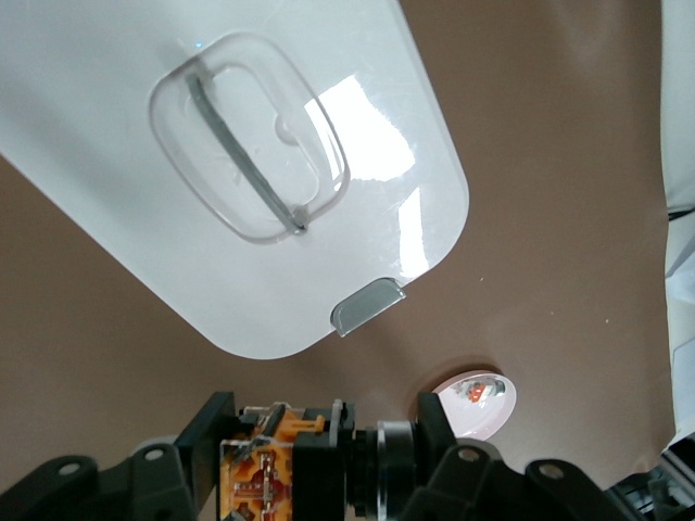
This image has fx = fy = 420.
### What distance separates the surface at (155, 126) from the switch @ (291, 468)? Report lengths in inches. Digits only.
8.1

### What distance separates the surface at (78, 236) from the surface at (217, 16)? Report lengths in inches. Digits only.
11.2

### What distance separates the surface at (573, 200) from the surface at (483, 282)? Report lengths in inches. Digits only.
6.3

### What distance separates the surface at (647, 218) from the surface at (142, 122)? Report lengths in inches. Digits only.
26.2

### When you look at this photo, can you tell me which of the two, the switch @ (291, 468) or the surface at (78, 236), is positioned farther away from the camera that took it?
surface at (78, 236)

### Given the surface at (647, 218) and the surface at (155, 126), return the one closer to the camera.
surface at (155, 126)

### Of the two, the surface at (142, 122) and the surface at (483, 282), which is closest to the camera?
surface at (142, 122)

